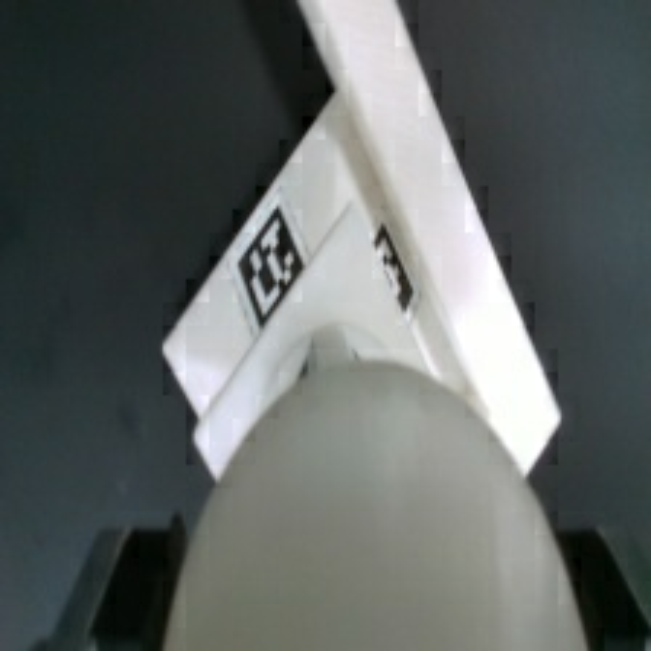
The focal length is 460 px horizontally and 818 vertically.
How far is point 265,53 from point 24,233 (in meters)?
0.098

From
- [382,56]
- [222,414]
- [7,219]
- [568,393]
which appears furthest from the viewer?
[568,393]

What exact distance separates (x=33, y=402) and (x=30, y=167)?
0.051 m

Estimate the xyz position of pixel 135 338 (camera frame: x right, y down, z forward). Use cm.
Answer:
(-7.7, 0.4, 18.1)

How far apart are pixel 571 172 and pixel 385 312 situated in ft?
0.372

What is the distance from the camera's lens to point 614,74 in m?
0.191

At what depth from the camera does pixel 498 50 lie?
18.5 cm

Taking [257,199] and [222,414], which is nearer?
[222,414]

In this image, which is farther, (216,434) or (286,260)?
(286,260)

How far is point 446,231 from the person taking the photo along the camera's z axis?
0.529 ft

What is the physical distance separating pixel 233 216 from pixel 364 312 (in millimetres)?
75

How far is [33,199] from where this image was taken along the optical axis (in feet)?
0.564

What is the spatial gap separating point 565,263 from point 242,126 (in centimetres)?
13.8

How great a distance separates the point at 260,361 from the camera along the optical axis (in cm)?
12.4

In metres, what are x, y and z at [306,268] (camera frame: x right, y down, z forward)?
(-0.006, -0.008, 0.124)

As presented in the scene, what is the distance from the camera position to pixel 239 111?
0.579 ft

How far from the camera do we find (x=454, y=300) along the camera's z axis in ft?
0.541

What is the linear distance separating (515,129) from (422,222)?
0.190 feet

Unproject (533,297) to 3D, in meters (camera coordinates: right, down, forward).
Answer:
(0.087, -0.005, 0.196)

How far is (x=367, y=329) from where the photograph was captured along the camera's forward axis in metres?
0.126

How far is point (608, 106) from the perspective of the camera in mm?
192

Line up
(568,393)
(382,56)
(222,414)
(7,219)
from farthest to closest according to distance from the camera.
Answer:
(568,393) > (7,219) > (382,56) > (222,414)
